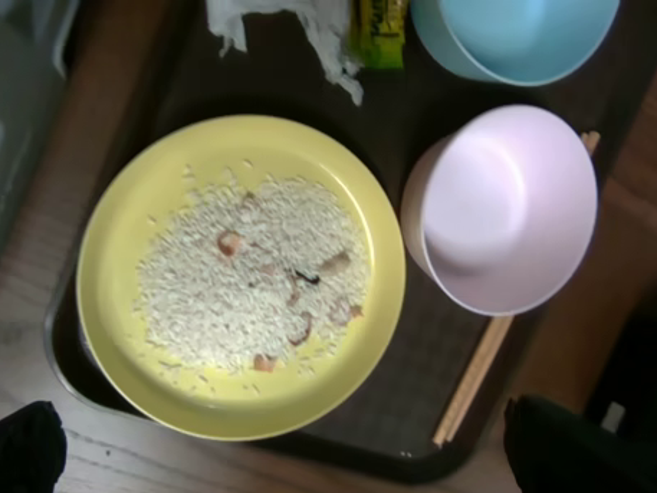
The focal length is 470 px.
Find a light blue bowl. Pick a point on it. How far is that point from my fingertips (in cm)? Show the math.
Where the fingertips would meet: at (272, 425), depth ~ 9.5 cm
Light blue bowl: at (515, 35), depth ~ 29.4 cm
Ahead = object depth - fingertip depth = 29.4 - 9.5 = 19.9 cm
Right of the fingertips ~ 15.2 cm
Down from the fingertips ~ -17.7 cm
Distance = sqrt(ahead**2 + right**2 + down**2) = sqrt(19.9**2 + 15.2**2 + (-17.7)**2) = 30.7 cm
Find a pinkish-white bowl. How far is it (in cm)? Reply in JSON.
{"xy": [503, 209], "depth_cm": 31.3}
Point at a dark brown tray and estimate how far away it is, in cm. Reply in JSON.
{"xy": [390, 395], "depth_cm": 32.1}
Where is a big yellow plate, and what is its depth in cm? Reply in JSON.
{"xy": [124, 229], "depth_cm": 25.3}
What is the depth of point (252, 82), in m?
0.26
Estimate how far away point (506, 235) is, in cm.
31.7
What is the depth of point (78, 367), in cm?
26.5
